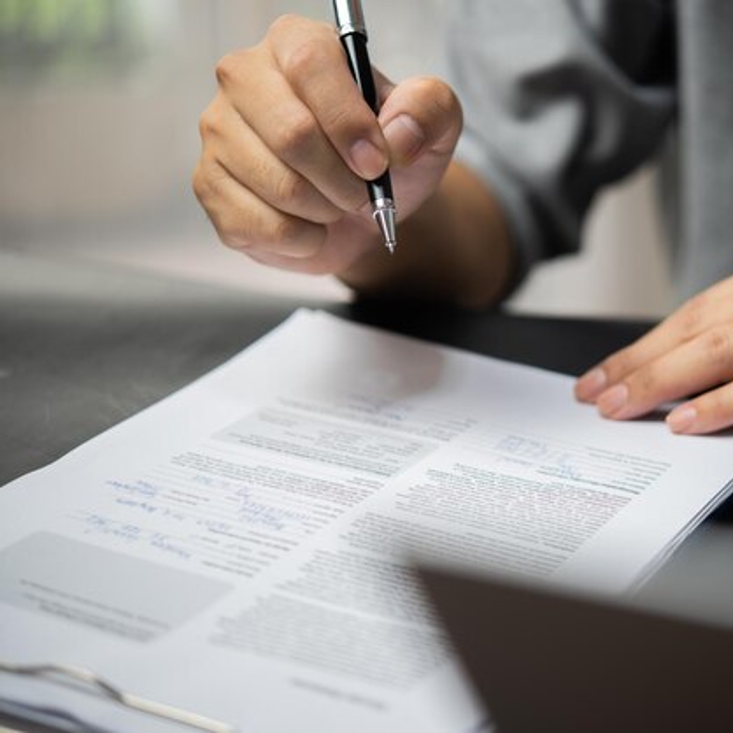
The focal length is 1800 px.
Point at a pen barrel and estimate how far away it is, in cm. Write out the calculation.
Pixel: (370, 97)
Opposite edges: (355, 34), (383, 199)
Apparent span = sqrt((383 - 355)**2 + (199 - 34)**2) = 167 px
Real span ~ 6.3 cm
Depth = focal length * real span / apparent span = 1800 * 6.3 / 167 = 67.9 cm
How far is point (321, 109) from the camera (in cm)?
66.4
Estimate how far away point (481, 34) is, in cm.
94.1
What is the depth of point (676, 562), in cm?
58.8
